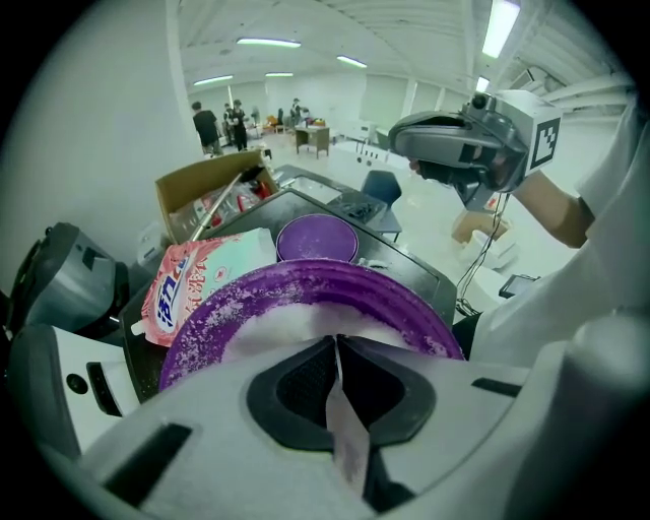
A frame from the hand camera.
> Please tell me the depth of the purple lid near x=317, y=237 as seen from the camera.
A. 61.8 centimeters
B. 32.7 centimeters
B
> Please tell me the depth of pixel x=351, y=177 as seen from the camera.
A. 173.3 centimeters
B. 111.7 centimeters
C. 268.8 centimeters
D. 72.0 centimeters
C
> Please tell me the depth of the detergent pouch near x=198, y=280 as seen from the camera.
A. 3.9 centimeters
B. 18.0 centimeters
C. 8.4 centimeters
B
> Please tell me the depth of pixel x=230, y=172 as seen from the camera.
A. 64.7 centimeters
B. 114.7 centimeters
A
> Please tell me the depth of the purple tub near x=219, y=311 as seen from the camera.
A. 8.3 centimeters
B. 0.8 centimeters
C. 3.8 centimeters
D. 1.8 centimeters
A
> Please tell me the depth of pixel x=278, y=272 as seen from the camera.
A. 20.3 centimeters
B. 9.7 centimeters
B
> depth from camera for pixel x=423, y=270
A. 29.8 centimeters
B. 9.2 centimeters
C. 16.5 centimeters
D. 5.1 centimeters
A
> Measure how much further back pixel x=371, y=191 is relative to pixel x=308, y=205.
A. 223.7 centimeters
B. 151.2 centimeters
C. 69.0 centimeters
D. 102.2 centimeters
D
